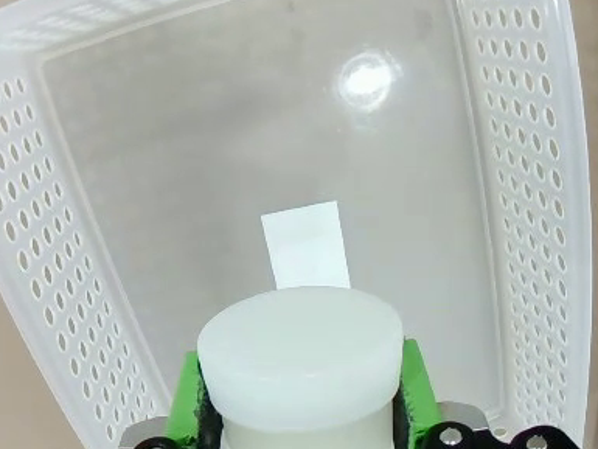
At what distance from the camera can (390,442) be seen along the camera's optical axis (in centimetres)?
13.1

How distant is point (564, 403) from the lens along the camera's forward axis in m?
0.231

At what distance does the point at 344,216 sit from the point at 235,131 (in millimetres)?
63

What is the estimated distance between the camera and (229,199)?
0.250 metres

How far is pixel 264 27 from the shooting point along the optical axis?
224 millimetres

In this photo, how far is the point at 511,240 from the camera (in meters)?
0.251

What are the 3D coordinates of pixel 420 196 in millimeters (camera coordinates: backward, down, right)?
(-257, -13, 56)

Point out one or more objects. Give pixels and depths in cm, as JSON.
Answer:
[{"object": "flask", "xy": [302, 362], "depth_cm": 11.9}, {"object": "basket floor", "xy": [250, 107], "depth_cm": 23.6}]

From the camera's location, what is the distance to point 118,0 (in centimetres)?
18.0

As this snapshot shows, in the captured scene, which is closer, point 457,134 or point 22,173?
point 22,173

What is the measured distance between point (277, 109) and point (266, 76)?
0.58 inches

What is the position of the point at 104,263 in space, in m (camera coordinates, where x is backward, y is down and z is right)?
(-0.254, 0.018, -0.091)

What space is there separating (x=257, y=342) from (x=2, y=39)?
12.9cm

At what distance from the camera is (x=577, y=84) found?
16.2 cm

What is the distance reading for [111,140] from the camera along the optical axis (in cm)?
23.5

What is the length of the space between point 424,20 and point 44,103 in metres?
0.168

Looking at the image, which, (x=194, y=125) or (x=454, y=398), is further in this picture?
(x=454, y=398)

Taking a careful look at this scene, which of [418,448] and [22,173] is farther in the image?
[22,173]
